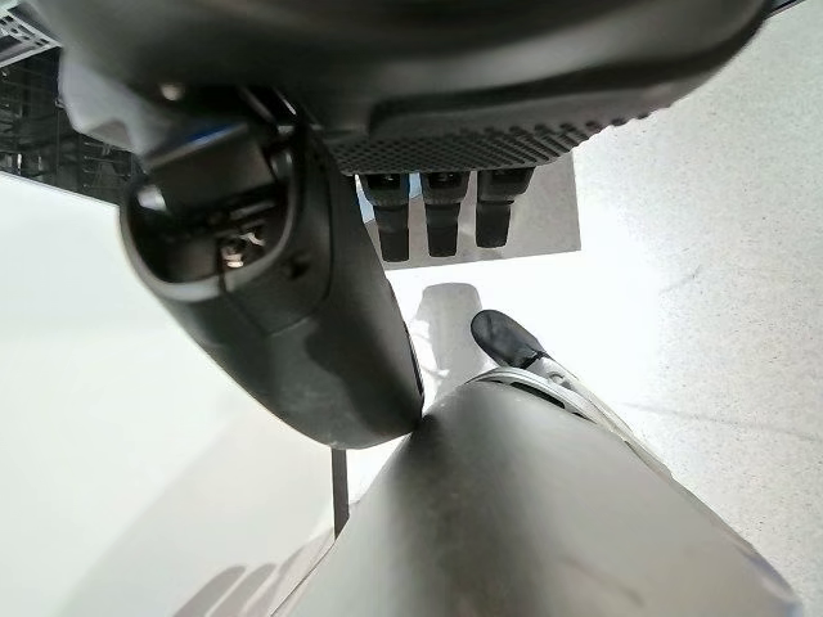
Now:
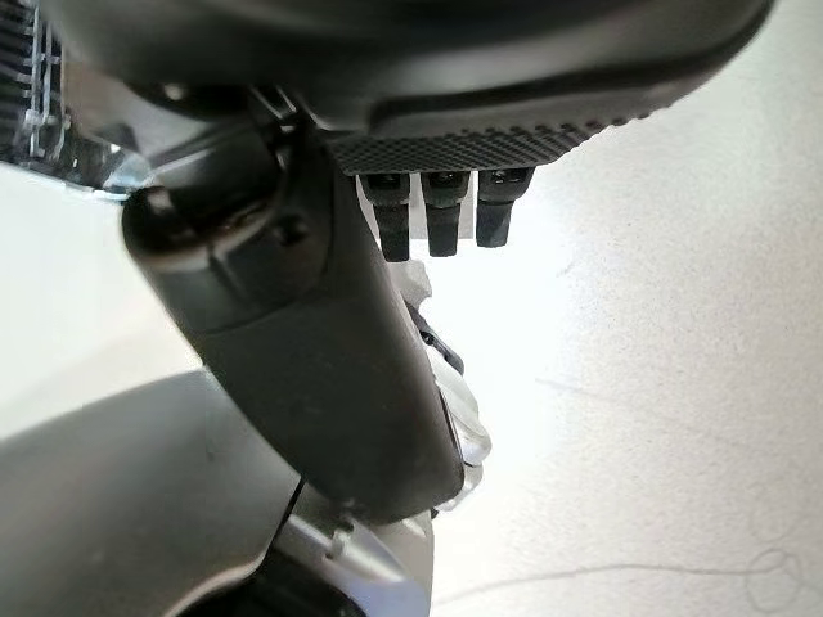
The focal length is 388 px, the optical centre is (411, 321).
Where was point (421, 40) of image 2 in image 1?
on the gripper
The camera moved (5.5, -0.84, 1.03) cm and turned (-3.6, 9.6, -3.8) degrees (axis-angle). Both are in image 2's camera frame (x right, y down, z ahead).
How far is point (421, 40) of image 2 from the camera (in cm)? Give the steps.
Same point in image 1: it moves with the camera, so can't triangulate
Estimated depth ≈ 4.1 cm
